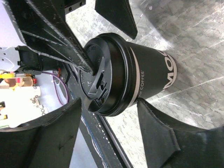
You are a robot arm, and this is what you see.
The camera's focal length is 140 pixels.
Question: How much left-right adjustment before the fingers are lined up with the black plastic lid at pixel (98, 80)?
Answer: left: 0.4 inches

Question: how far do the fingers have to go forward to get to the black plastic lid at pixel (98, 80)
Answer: 0.4 inches

